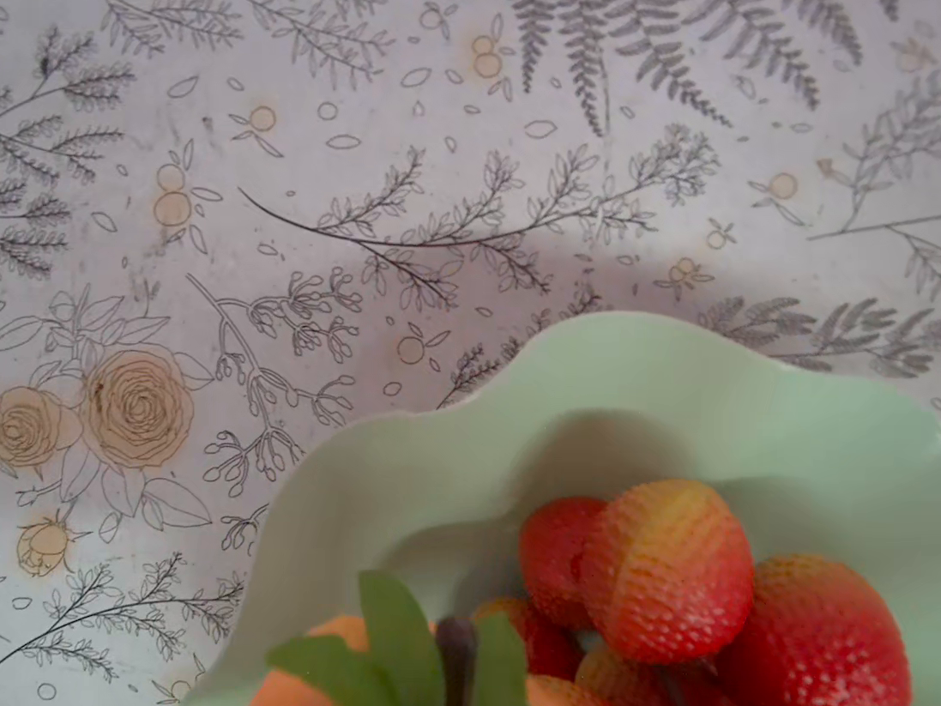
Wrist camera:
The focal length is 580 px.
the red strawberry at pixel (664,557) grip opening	3.6 cm
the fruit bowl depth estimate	14.7 cm
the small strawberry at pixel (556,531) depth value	15.9 cm
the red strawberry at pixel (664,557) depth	12.3 cm
